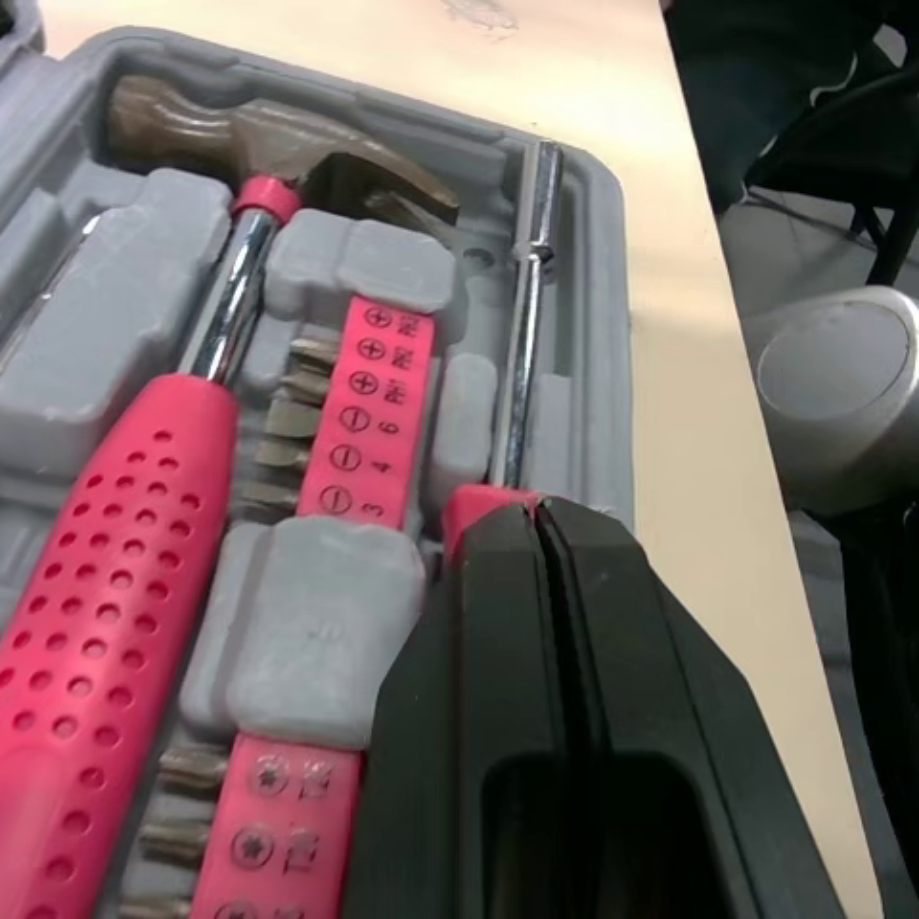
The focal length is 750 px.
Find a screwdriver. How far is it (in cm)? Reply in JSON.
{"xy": [16, 837], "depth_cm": 7.9}
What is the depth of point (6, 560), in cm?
11.0
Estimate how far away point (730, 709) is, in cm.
6.2
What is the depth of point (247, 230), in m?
0.14
